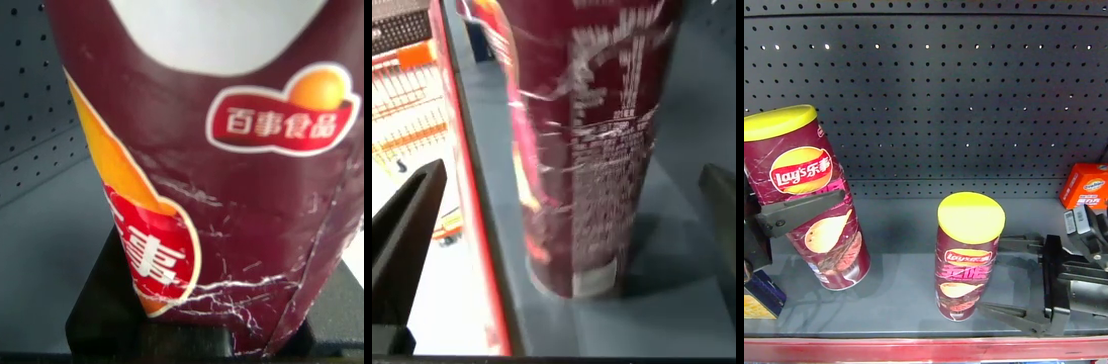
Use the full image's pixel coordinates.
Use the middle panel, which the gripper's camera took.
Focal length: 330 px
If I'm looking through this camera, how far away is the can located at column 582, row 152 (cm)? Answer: ~11.4 cm
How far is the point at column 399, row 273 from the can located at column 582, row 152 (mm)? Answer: ~67 mm
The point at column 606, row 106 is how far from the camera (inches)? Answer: ~4.0 in
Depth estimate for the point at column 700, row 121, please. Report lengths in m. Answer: ~0.328 m
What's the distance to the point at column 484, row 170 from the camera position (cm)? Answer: ~30.4 cm
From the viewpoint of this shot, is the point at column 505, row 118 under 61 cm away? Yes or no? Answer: Yes
